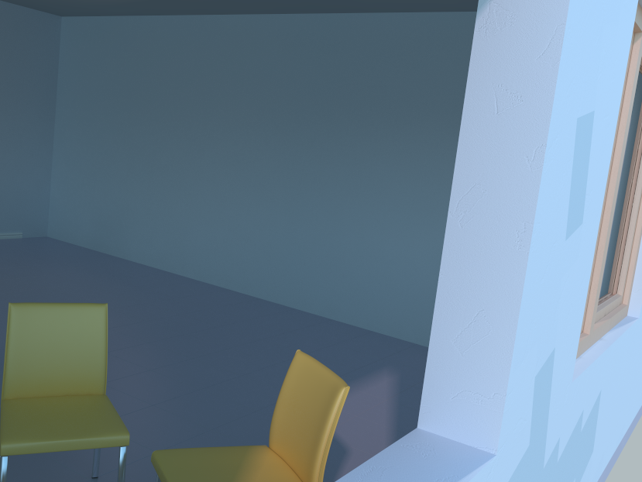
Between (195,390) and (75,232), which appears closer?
(195,390)

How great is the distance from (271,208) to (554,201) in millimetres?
4446

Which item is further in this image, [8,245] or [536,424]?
[8,245]

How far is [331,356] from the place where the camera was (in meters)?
4.63

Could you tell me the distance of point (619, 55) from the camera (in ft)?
6.50

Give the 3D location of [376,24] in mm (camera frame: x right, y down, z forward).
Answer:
(447, -1741, 5540)

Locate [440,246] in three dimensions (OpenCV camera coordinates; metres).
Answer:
(0.88, 0.04, 5.11)

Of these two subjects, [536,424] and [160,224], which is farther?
[160,224]

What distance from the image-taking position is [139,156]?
6.95 m

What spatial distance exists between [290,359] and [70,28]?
5.09 m

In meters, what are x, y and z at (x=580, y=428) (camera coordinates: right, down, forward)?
(0.95, 0.69, 2.54)

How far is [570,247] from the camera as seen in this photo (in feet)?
6.15

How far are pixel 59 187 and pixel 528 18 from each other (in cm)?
715

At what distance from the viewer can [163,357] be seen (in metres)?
4.18

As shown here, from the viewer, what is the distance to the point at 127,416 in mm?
3257

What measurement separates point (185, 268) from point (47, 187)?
2372mm

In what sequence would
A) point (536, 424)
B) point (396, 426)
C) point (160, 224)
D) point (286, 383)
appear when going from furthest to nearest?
point (160, 224), point (396, 426), point (286, 383), point (536, 424)

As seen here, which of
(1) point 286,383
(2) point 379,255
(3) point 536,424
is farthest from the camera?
(2) point 379,255

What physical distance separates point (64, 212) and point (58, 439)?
6064 millimetres

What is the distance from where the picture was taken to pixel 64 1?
665cm

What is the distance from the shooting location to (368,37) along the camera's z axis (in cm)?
557

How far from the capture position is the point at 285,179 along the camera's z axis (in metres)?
5.88

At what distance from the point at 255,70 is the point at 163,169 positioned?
55.7 inches
